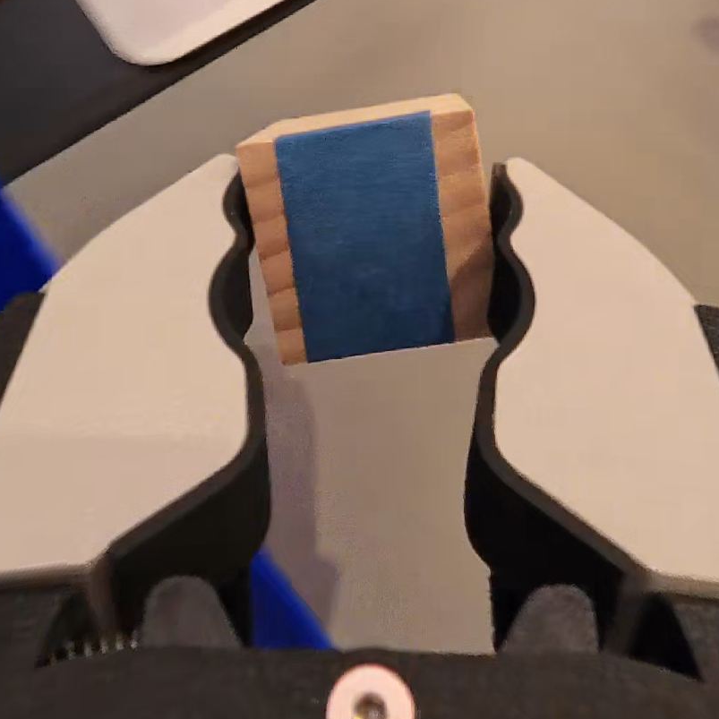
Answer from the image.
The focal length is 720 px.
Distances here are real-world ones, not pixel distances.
- Can you estimate how far the point at (211, 356) is from the point at (197, 643)?
- 32 millimeters
- Depth estimate for the point at (211, 356), please.
- 86 millimeters
- Give me the range from the camera to the point at (197, 643).
- 63 millimeters
